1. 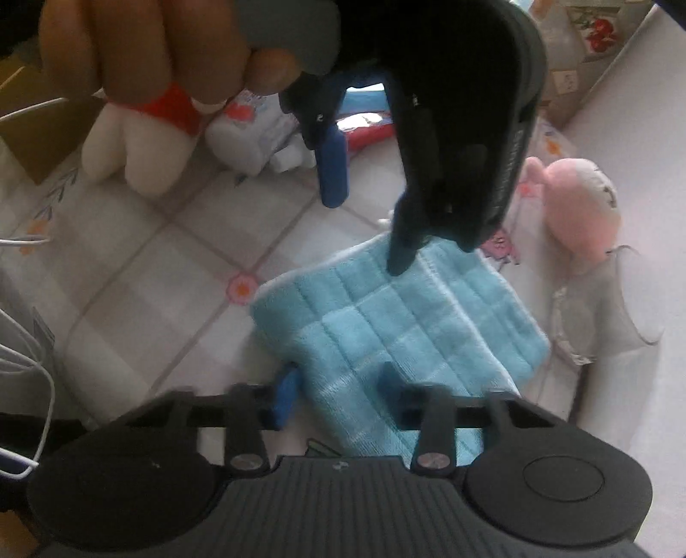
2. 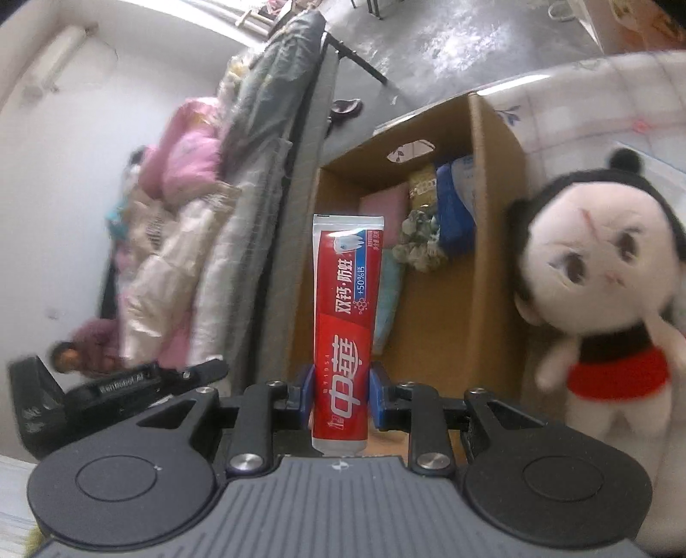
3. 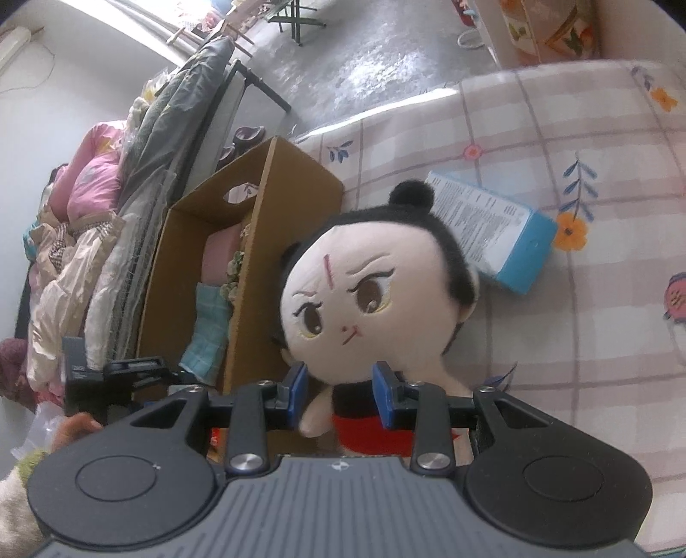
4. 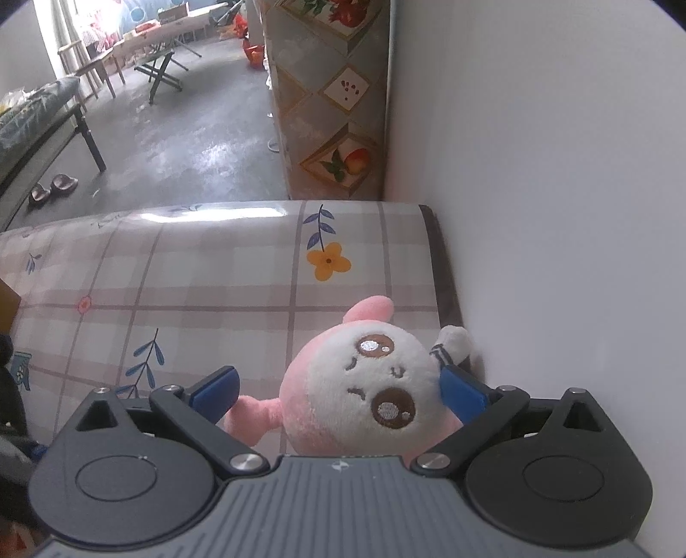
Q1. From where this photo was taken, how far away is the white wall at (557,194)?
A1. Around 108 mm

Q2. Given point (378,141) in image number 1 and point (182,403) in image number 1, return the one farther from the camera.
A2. Point (378,141) in image number 1

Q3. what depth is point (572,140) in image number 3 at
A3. Around 211 mm

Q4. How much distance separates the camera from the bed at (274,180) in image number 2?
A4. Around 791 mm

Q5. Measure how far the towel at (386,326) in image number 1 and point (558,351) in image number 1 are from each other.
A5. Around 157 mm

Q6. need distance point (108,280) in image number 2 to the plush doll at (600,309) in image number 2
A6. Around 2563 mm

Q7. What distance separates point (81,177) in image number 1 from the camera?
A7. Around 183 mm

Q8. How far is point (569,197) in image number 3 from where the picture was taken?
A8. Around 210 mm

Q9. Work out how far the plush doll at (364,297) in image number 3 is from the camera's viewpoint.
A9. Around 188 mm

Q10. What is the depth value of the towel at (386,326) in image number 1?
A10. Around 161 mm

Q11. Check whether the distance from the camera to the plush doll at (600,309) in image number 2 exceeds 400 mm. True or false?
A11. False

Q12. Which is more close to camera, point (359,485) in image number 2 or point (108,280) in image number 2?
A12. Point (359,485) in image number 2

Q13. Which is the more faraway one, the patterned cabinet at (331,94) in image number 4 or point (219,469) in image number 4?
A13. The patterned cabinet at (331,94) in image number 4

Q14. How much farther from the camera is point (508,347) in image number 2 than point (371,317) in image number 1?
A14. 89 mm

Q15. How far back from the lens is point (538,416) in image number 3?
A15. Around 73 mm

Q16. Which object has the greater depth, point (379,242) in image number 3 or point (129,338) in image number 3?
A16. Point (129,338) in image number 3

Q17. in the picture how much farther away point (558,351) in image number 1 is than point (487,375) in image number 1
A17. Around 44 mm

